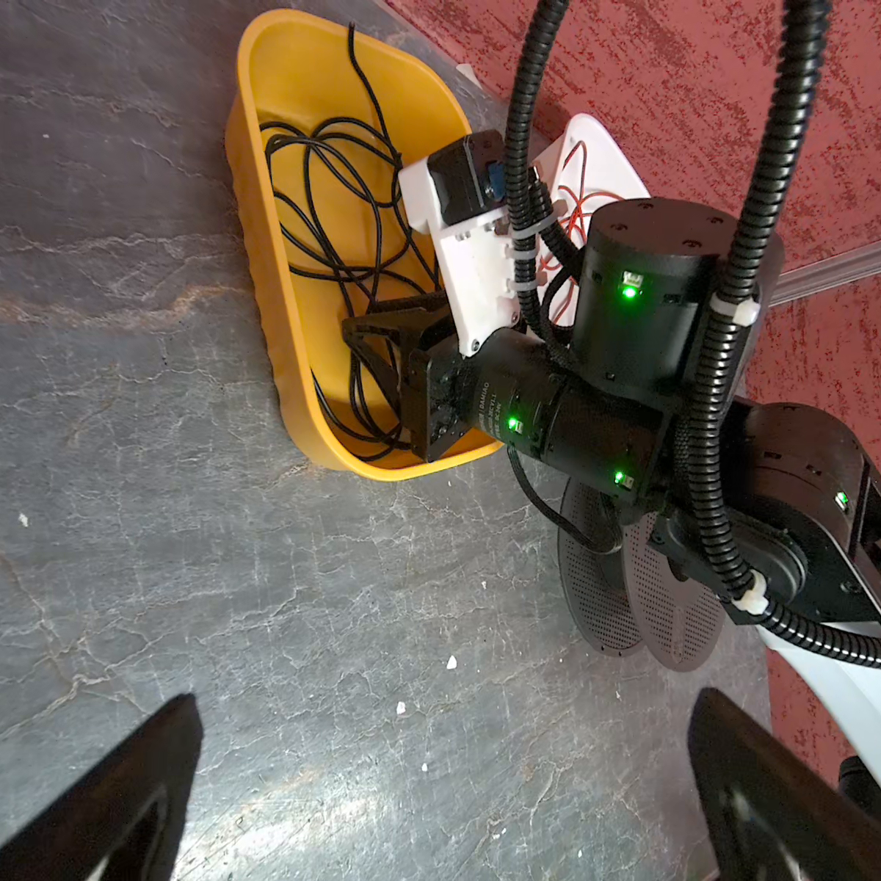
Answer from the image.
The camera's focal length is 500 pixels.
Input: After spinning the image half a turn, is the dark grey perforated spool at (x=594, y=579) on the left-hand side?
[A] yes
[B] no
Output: [A] yes
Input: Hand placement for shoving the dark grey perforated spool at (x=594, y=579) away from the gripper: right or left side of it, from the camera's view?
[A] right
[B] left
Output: [B] left
